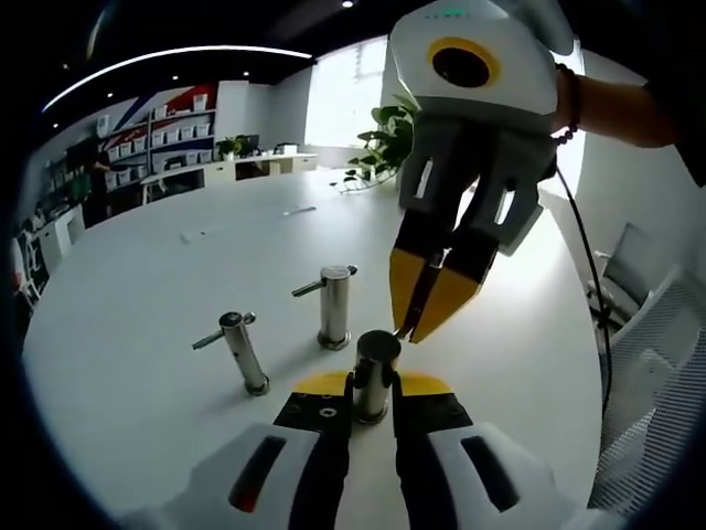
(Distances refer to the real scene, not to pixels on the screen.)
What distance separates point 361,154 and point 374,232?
10.915 feet

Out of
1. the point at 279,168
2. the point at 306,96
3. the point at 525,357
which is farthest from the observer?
the point at 306,96

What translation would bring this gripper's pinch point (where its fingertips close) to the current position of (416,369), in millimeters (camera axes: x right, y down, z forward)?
(34, 18, 48)

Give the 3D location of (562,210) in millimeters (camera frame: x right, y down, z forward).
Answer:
(1842, -553, 1586)

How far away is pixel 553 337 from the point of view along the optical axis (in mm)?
195

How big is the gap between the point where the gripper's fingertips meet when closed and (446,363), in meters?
0.083

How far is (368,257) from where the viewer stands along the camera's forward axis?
31.9 cm

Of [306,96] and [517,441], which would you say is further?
[306,96]

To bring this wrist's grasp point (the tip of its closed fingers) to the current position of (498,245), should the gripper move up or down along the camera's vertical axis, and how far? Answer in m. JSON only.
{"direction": "up", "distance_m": 0.069}

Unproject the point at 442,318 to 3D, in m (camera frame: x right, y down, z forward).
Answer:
(0.037, 0.024, 0.108)

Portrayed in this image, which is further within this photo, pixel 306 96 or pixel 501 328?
pixel 306 96

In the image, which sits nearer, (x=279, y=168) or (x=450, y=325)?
(x=450, y=325)

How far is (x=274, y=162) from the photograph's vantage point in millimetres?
3212

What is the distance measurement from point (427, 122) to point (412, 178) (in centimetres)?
3.7

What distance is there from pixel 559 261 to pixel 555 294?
0.215 meters

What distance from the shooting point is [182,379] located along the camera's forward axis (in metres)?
0.119

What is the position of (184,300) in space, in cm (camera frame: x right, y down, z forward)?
(-19.6, 3.4, 19.3)

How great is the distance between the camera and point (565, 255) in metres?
0.459

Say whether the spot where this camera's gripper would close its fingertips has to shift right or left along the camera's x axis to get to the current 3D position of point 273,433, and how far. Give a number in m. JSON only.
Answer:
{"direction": "left", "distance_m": 0.032}

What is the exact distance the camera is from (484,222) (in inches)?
3.83

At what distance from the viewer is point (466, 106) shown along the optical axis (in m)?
0.085

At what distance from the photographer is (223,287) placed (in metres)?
0.224

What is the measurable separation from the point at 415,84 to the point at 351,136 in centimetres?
379.4

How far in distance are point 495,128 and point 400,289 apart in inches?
3.98

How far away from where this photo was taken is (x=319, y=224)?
1.361ft

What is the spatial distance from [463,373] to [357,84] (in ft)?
13.259

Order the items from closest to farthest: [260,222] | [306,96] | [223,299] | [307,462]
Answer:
[307,462] < [223,299] < [260,222] < [306,96]
